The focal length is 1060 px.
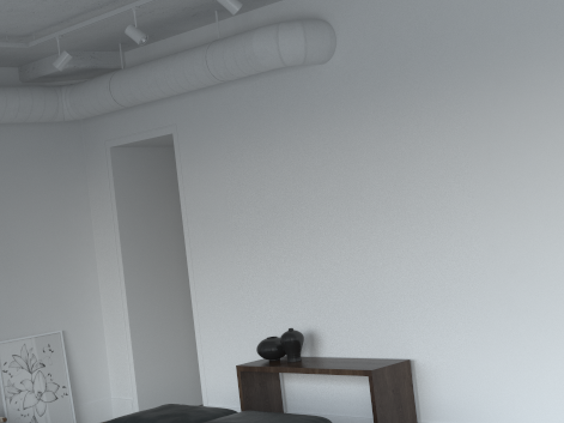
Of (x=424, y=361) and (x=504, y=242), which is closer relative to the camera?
(x=504, y=242)

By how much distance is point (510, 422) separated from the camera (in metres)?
6.54

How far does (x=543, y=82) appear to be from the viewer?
6.15 meters

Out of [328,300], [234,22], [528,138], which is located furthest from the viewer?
[234,22]

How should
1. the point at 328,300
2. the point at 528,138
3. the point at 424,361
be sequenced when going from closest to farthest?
the point at 528,138 < the point at 424,361 < the point at 328,300

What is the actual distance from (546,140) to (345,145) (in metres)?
1.65

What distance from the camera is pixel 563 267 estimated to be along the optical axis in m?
6.16

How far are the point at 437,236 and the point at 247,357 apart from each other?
7.27 ft

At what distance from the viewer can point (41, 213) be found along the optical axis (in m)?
9.49

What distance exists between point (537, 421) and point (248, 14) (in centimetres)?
367

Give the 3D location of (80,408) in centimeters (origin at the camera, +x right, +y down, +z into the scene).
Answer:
(-178, 174, 960)

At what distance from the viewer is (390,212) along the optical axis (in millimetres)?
7118

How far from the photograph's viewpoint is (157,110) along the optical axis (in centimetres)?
896

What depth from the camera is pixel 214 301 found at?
28.2 feet

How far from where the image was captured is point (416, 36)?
6.83m

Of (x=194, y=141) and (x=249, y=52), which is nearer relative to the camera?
(x=249, y=52)

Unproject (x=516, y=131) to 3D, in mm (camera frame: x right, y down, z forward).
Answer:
(1412, -482, 6314)

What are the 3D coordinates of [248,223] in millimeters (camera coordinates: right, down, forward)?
(-255, 91, 8215)

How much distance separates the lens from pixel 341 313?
7.55 meters

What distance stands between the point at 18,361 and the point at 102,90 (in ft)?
7.96

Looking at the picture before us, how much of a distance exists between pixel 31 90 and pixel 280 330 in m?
2.99

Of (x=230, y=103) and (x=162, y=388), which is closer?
(x=230, y=103)

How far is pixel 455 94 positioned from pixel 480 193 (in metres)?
0.65
